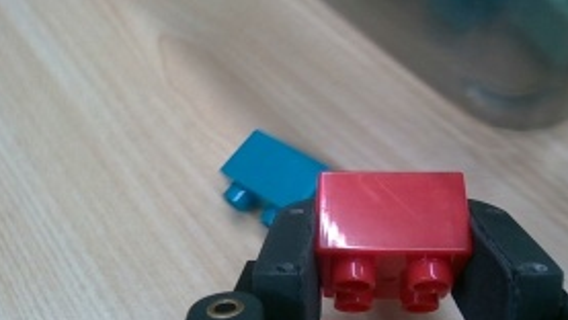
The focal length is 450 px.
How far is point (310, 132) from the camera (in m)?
0.163
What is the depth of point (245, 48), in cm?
18.8
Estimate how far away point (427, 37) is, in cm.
17.7
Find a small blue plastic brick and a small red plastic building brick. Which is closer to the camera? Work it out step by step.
Small blue plastic brick: pixel (273, 171), depth ≈ 13.9 cm
Small red plastic building brick: pixel (392, 228), depth ≈ 8.4 cm
Compare the depths: 8.4 < 13.9
Answer: small red plastic building brick
